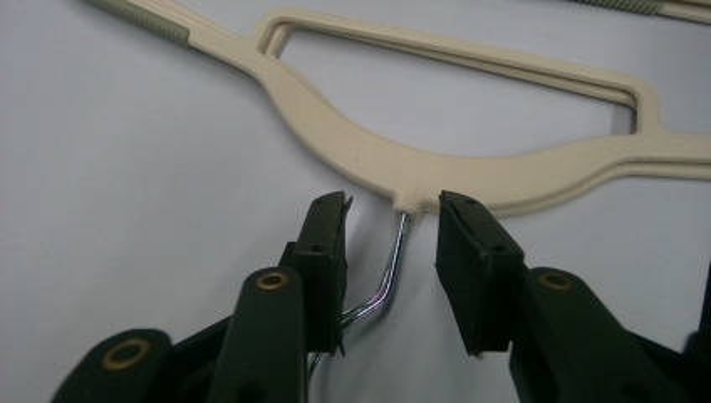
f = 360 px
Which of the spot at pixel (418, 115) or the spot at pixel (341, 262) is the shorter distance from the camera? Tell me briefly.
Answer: The spot at pixel (341, 262) is the nearer one.
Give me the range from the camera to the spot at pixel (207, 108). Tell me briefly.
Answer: About 14.8 cm from the camera.
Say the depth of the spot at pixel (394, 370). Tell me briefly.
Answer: About 11.0 cm from the camera.
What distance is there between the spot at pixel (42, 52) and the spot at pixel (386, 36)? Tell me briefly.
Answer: Around 15.4 cm, point to point.
